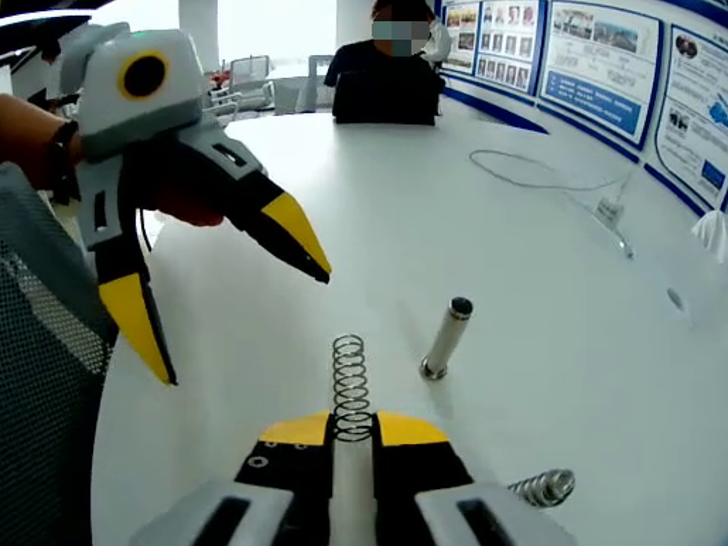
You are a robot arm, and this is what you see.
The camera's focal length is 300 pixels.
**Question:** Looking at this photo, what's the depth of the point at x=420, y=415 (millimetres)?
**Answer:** 145

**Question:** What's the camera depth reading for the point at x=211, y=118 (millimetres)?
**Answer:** 153

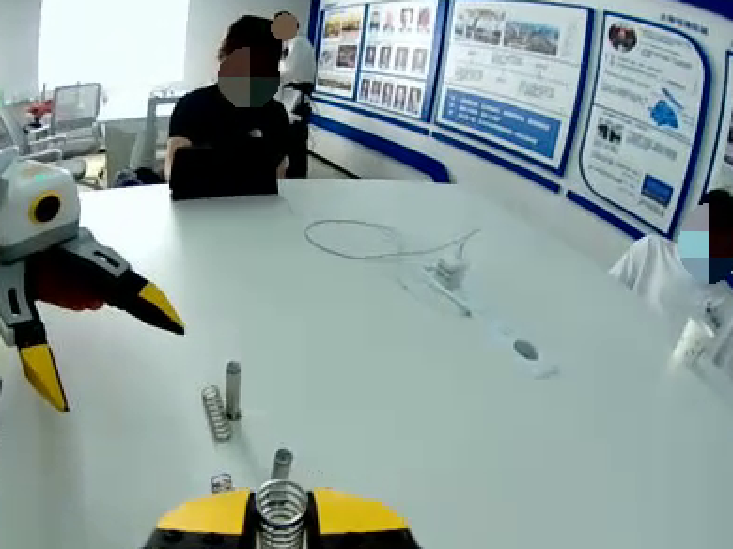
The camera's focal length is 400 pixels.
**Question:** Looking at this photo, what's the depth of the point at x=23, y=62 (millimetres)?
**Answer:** 2596

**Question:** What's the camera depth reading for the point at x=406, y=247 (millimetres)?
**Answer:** 705

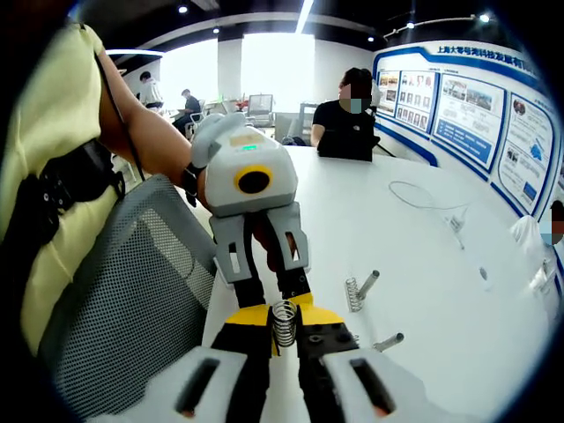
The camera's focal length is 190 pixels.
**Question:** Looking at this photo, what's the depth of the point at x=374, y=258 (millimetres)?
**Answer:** 297

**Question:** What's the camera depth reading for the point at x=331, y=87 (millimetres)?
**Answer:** 3506

